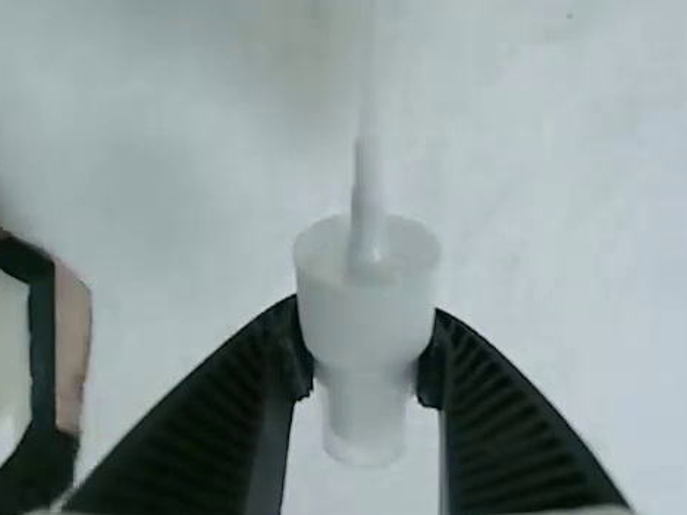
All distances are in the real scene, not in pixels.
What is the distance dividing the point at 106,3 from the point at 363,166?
76 mm

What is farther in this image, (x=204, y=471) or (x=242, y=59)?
(x=242, y=59)

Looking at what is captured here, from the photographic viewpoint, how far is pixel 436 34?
6.76 inches

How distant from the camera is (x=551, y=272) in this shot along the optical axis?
0.201 metres

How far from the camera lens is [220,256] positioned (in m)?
0.199

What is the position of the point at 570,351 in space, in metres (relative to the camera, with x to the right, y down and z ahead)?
(0.074, 0.031, 0.212)

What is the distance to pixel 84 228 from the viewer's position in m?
0.196

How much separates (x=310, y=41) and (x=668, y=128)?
10.3 cm

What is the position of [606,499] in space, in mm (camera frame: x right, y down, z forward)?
(35, 32, 86)

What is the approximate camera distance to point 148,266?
0.201 m

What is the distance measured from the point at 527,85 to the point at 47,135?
13.0 cm

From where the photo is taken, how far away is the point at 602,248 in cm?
19.7

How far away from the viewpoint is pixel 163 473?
0.092 metres

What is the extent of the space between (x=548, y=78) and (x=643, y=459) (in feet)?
0.464

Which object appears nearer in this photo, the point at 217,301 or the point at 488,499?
the point at 488,499

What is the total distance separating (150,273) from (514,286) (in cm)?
11.1

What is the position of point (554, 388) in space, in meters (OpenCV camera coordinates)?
(0.071, 0.044, 0.220)

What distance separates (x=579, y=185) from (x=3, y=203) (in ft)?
0.535

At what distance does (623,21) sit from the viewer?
170 millimetres

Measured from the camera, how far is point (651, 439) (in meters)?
0.225

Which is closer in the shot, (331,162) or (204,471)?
(204,471)
